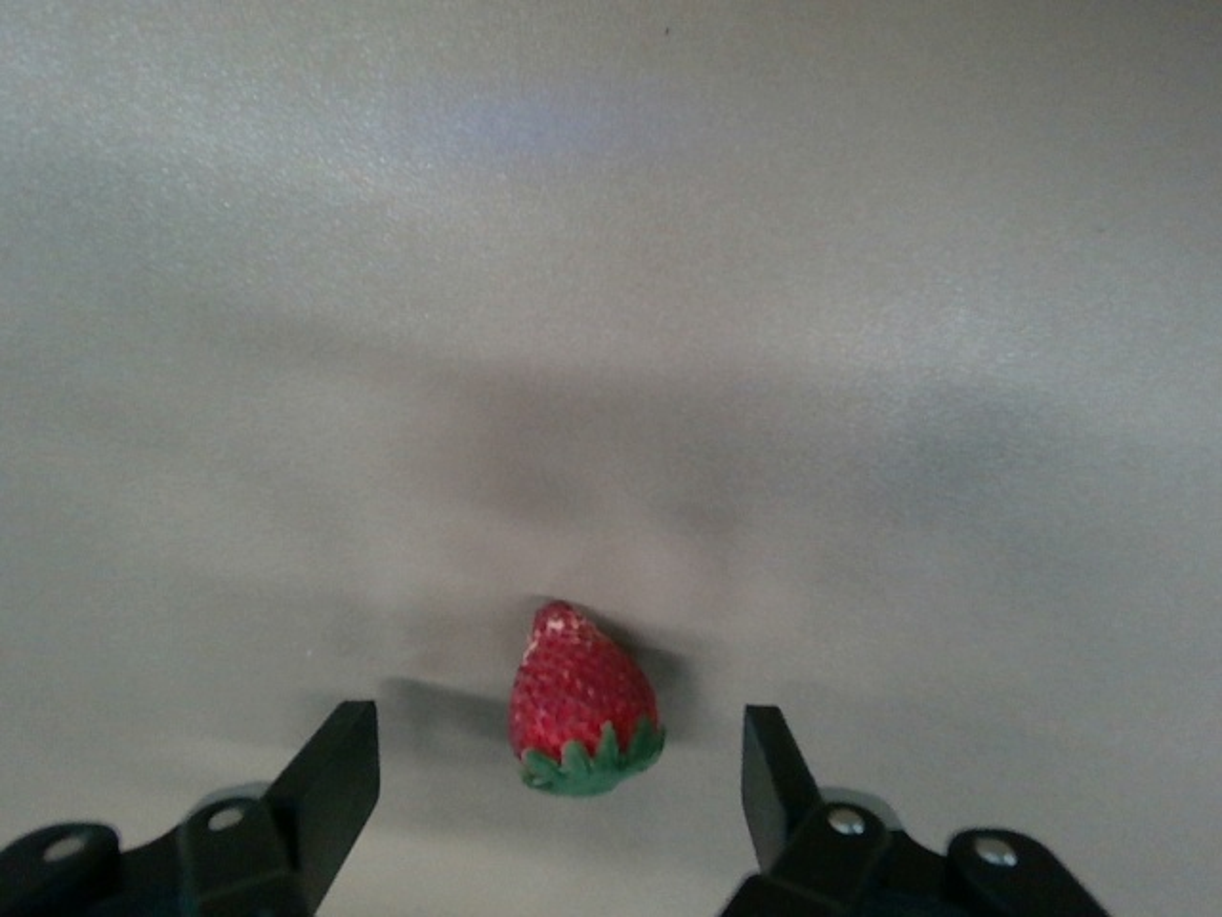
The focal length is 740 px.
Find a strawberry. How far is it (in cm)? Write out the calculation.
Location: (583, 707)
Edges: (587, 619), (587, 793)
Span in the image = 793 − 619 = 174 px
True span ≈ 3.3 cm
Depth = focal length × true span ÷ span in the image = 740 × 3.3 ÷ 174 = 14.0 cm
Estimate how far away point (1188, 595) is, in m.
0.168
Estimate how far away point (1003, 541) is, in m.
0.162
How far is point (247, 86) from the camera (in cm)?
13.2
